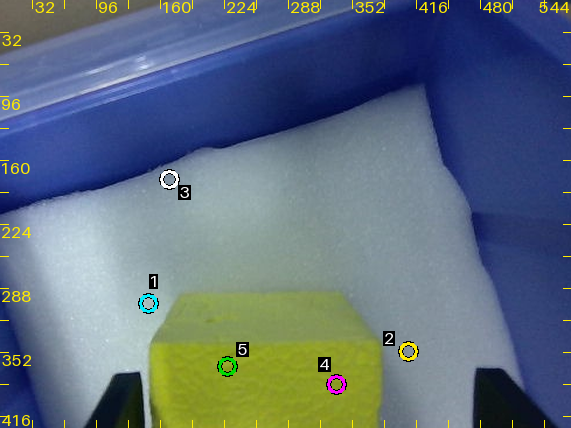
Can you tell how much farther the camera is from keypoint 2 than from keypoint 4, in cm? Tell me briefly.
Estimated 6.2 cm.
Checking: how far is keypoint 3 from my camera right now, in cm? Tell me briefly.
The camera is 19.4 cm from keypoint 3.
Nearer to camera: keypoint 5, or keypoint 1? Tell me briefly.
Going with keypoint 5.
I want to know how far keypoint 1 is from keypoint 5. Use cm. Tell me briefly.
~7.0 cm
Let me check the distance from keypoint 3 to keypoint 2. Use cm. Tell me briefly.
Straight line: 10.6 cm.
